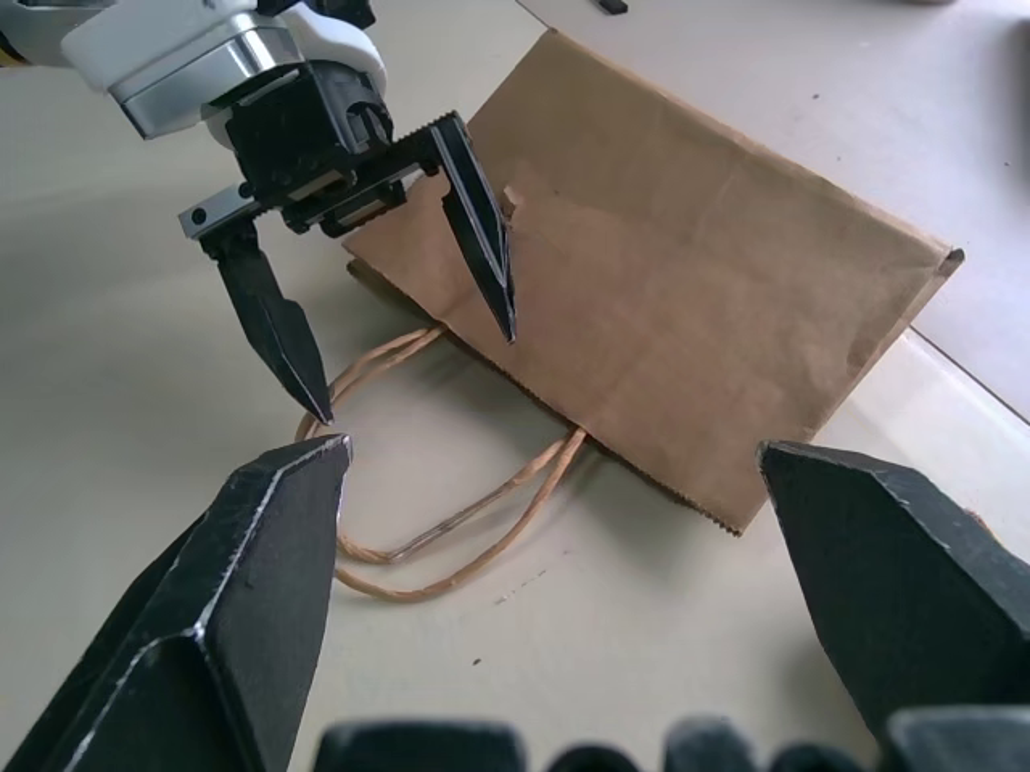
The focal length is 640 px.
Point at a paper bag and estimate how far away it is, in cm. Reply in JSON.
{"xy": [710, 293], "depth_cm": 24.1}
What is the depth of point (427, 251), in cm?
26.6
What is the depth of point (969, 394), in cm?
24.7
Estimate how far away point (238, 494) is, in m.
0.07
